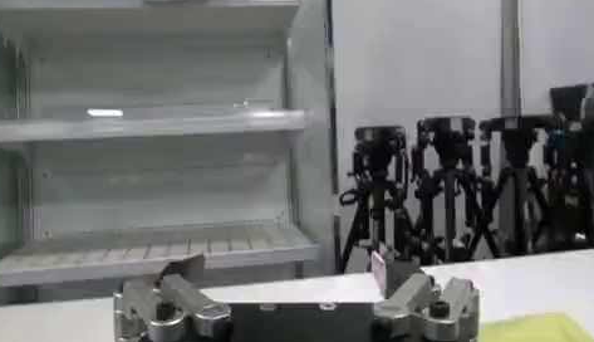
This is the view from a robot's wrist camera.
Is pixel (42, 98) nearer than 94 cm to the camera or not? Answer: no
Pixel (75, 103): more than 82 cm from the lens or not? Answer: yes
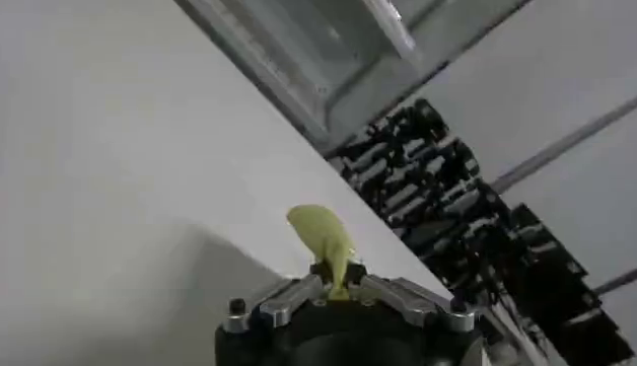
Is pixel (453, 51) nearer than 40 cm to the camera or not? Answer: no
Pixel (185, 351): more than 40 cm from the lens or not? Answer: no
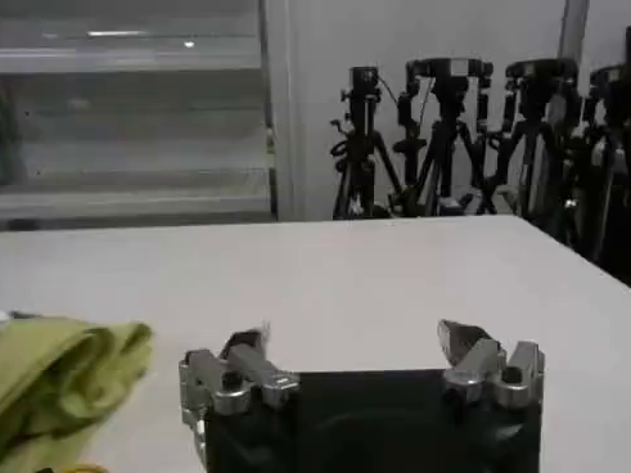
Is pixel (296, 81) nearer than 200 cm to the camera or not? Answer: yes
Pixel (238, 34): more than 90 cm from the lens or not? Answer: yes
